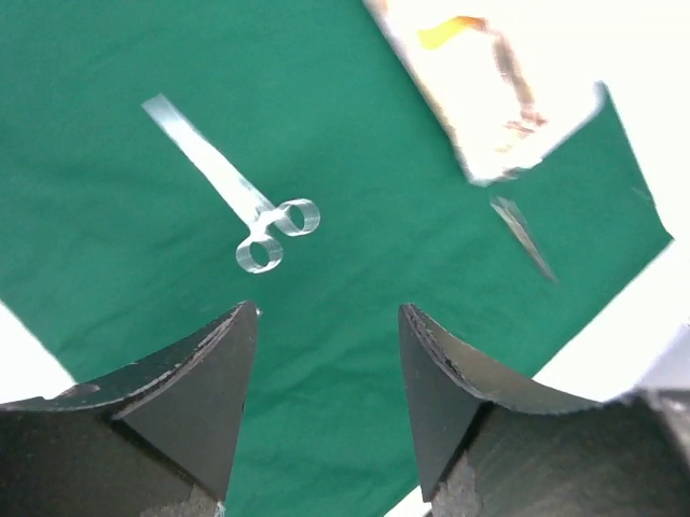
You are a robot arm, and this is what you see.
What is the remaining forward travel for the fingers to reach the tweezers? Answer in cm. Reply in plain English.
Roughly 23.8 centimeters.
How far across, left or right, is the thin silver instrument located at (257, 212) from the jaws? Answer in cm. Reply in plain English.
Roughly 6.9 centimeters to the left for the thin silver instrument located at (257, 212).
Should the TCP slide left or right to align with the tweezers? Reply in plain English.
Right for the tweezers.
How deep is the thin silver instrument located at (257, 212) relative to the fingertips, in the gripper's pointing direction? Answer in cm. Reply in plain English.
The thin silver instrument located at (257, 212): 17.3 centimeters.
